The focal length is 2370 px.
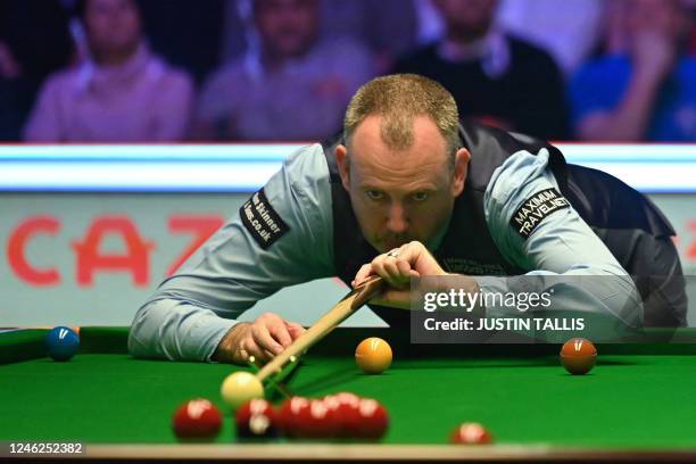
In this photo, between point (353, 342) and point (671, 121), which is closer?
point (353, 342)

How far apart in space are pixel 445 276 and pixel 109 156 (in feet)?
22.8

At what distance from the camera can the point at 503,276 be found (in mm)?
6176

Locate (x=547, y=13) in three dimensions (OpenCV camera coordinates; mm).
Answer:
(1009, -1107, 11969)

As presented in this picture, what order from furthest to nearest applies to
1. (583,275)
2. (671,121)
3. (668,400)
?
(671,121), (583,275), (668,400)

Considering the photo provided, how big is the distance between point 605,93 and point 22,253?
316 centimetres

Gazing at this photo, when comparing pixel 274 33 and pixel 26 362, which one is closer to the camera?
pixel 26 362

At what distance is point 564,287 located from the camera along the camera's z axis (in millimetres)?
5609

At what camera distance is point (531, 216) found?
5.87 metres

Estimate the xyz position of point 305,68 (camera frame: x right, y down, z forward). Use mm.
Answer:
(-221, -847, 12289)

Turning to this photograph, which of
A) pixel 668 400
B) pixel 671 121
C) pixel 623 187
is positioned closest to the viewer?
pixel 668 400

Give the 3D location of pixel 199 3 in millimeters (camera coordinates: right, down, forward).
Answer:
(-774, -1189, 12344)

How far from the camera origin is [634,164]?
11898 mm

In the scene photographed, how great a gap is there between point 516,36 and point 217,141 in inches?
63.9

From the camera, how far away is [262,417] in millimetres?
3504

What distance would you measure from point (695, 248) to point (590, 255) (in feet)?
20.7

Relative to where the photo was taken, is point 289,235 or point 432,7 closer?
point 289,235

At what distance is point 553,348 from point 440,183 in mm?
508

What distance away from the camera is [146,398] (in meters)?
4.60

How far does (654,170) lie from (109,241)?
2.84 m

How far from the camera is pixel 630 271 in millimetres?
7074

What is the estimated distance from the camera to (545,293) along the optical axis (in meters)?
5.67

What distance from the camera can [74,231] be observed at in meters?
12.4
